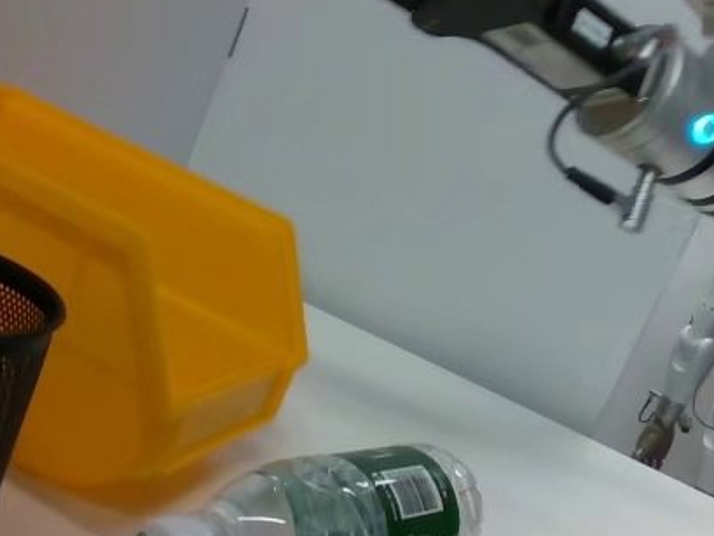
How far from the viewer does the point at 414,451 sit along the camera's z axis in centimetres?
47.2

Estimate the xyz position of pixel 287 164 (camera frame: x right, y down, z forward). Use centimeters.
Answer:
(-5.9, -8.7, 89.4)

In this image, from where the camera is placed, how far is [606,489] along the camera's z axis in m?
0.72

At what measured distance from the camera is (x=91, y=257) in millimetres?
414

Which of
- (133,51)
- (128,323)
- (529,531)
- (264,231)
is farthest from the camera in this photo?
(133,51)

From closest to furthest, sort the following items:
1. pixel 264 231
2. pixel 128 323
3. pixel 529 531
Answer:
pixel 128 323, pixel 264 231, pixel 529 531

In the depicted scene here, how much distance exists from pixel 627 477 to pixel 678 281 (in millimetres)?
1723

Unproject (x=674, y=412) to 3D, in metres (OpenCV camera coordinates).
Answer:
(0.688, 0.315, 2.325)

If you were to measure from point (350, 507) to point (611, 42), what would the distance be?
258mm

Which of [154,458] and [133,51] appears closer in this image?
[154,458]

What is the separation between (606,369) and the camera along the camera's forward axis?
0.83 meters

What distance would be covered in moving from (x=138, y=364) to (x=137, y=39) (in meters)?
0.40

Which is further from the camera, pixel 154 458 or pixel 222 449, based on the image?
pixel 222 449

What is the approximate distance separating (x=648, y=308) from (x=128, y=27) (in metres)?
0.44

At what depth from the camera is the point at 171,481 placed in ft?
1.61

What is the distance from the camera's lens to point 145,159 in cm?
55.2

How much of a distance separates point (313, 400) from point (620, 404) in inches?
75.63

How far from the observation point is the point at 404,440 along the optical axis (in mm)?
657

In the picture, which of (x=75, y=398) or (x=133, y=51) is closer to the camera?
(x=75, y=398)

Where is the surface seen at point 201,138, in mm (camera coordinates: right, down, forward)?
(-134, -111, 914)

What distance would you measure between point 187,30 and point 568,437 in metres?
0.42

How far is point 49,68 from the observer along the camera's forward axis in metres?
0.67

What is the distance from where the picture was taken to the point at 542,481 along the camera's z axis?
687 mm
